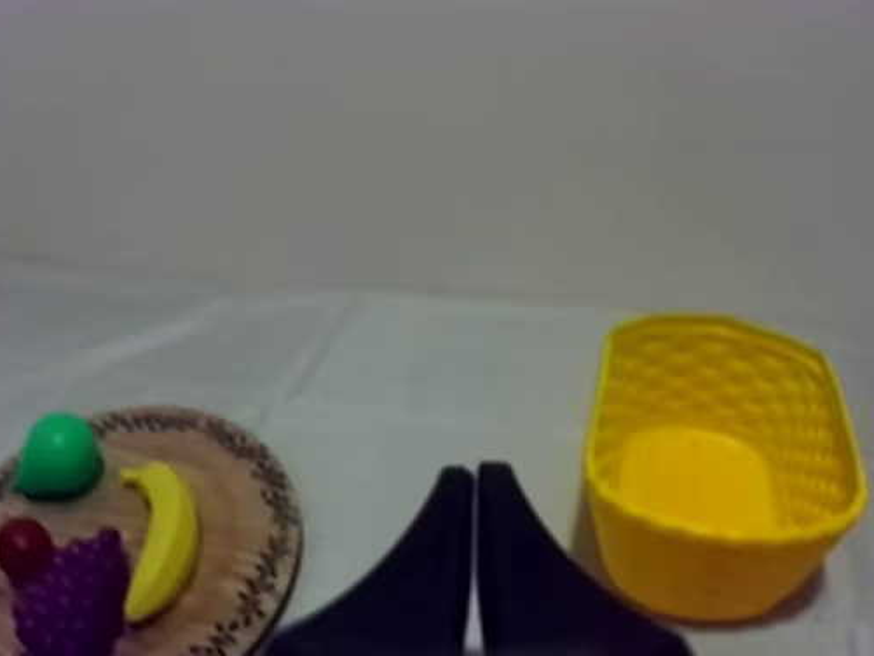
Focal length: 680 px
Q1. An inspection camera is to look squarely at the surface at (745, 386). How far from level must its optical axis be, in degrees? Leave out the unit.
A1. 8

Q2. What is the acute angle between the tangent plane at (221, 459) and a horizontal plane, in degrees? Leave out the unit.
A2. 6

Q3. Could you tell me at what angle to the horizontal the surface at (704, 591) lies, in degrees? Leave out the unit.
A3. 82

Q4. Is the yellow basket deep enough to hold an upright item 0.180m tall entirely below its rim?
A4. No

